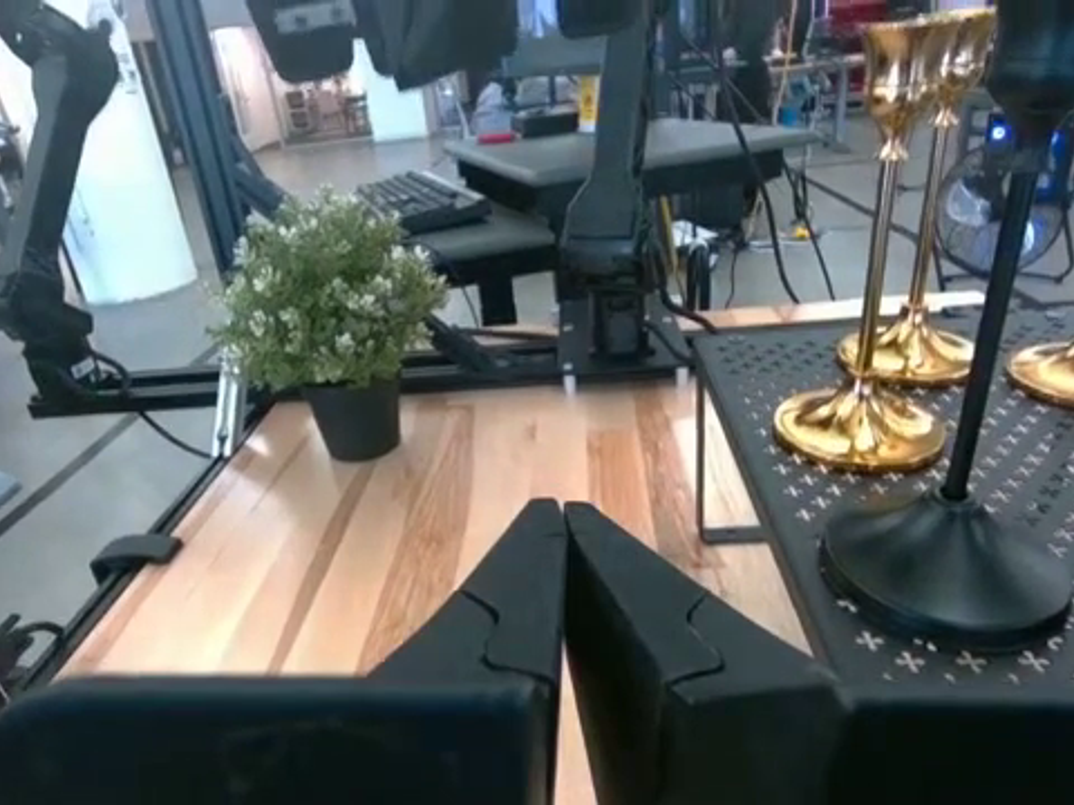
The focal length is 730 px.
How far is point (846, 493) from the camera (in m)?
0.281
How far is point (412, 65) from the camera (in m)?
0.314
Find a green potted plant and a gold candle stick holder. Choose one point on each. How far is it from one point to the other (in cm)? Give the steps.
Green potted plant: pixel (336, 291), depth ~ 53.1 cm
Gold candle stick holder: pixel (853, 425), depth ~ 30.2 cm
Offset in the image plane ~ 28.0 cm
Depth offset = 53.1 - 30.2 = 22.9 cm
Distance = sqrt(offset in the image plane**2 + depth offset**2) = sqrt(28.0**2 + 22.9**2) = 36.2 cm
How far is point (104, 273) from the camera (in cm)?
368.6
